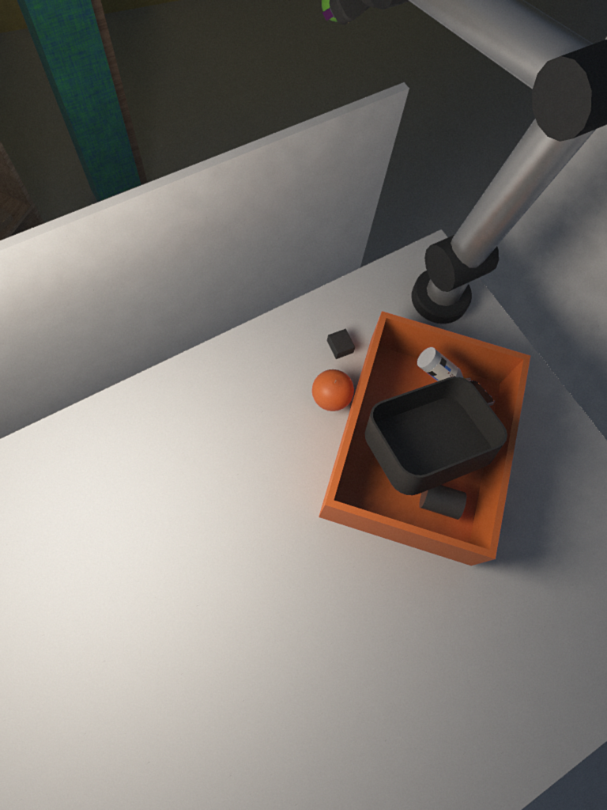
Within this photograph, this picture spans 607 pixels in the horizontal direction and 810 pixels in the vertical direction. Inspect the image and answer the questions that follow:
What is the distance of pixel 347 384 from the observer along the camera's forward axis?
111.7 centimetres

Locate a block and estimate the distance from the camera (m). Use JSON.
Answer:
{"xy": [341, 343], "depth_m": 1.196}

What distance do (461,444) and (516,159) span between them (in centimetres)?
48.1

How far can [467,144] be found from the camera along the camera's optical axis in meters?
2.666

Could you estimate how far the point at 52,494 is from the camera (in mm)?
1074

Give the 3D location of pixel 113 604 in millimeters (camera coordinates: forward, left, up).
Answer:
(1013, 335, -352)

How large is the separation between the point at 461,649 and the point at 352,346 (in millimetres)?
608

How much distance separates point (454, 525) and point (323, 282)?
97.0 centimetres

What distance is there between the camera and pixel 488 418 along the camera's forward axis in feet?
3.397

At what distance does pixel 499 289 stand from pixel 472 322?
1.522 feet

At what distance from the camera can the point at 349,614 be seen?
103.4cm

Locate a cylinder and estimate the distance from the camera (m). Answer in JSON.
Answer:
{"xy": [444, 501], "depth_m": 1.064}

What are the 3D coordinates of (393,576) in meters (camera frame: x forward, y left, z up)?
(1.063, -0.167, -0.316)

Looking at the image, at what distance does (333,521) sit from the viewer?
1.089 meters

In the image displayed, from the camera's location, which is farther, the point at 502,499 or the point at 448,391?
the point at 448,391

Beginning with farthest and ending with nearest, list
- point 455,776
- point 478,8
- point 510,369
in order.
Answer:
point 510,369, point 455,776, point 478,8

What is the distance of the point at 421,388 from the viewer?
104.2 cm

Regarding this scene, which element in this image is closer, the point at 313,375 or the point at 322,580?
the point at 322,580

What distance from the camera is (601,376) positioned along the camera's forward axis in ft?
4.804
